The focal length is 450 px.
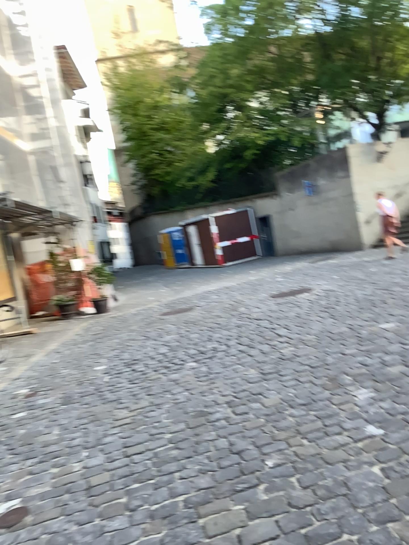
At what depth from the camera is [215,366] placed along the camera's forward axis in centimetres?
438

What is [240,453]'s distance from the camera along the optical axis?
2.61 m

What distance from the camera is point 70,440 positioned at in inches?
132

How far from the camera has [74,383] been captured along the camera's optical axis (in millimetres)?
4832

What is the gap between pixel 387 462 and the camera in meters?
2.21

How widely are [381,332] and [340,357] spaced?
67cm

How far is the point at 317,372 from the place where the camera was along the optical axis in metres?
3.61

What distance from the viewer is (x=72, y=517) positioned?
7.83 feet

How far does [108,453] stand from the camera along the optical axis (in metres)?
3.01

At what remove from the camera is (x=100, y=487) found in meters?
2.61

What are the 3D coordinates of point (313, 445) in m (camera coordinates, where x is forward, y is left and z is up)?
(2.52, -0.61, -1.00)

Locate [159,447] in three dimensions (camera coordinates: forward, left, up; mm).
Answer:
(2938, 284, -1173)

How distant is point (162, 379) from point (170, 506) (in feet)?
6.85

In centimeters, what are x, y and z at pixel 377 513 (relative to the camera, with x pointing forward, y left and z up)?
(188, -72, -102)

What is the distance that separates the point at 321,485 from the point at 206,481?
2.01 ft
